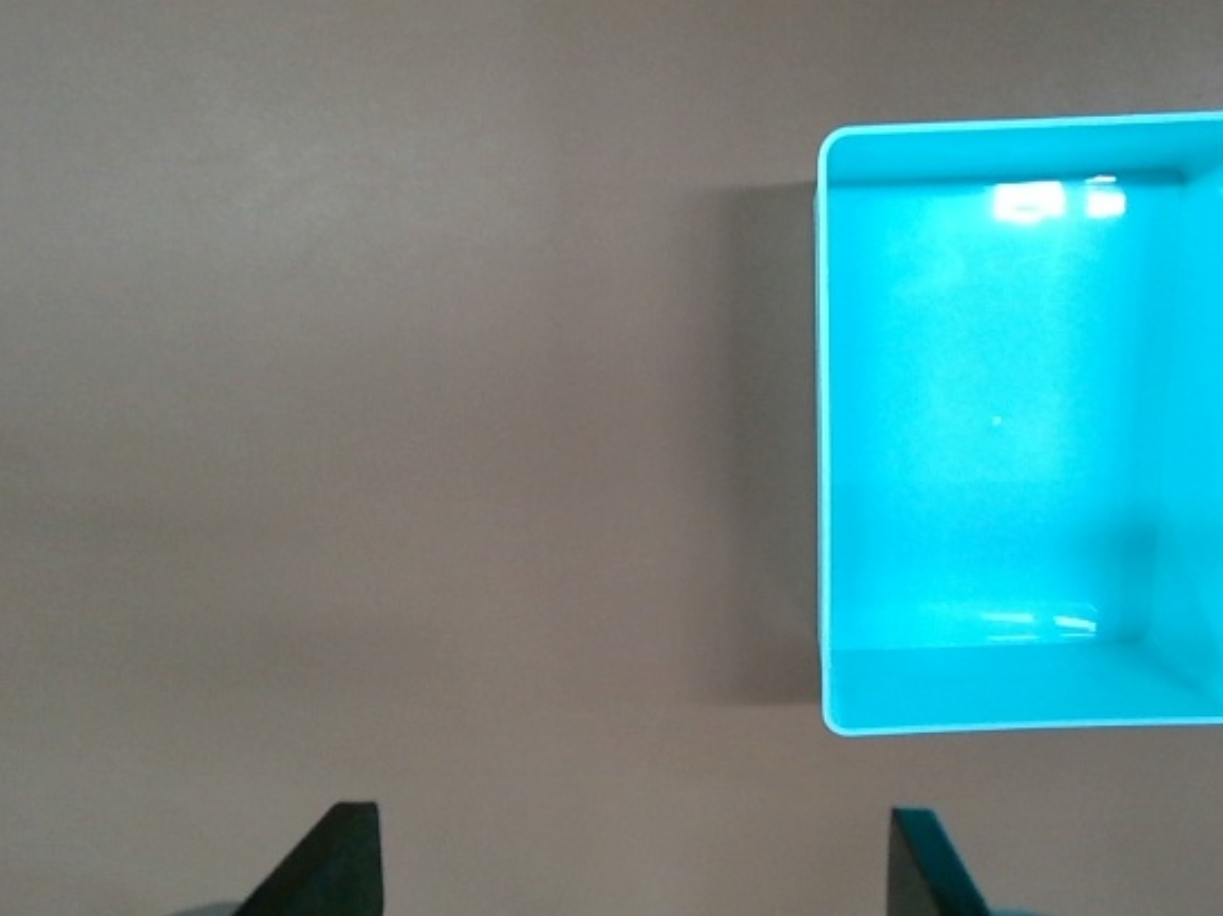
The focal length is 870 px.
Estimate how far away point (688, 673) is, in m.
0.587
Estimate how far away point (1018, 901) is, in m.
0.619
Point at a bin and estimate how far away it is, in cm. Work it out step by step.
Pixel: (1031, 711)
Edge pixels: (1066, 118), (1071, 725)
Size in pixels = √((1071 − 1066)² + (725 − 118)²) = 607 px
Real size ≈ 31.9 cm
Distance from the camera = focal length × real size / size in pixels = 870 × 31.9 / 607 = 45.7 cm
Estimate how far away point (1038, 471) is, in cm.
55.2
